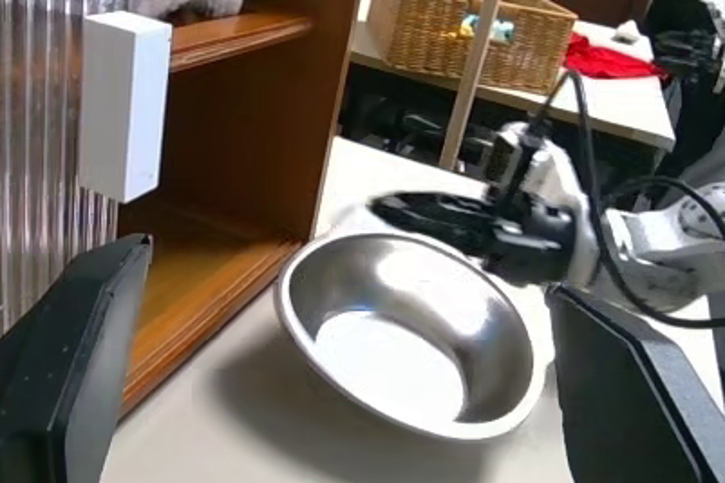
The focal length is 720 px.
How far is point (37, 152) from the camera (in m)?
0.207
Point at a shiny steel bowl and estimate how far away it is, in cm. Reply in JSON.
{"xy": [413, 333], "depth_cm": 43.5}
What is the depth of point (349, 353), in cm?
40.9
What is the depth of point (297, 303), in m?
0.405
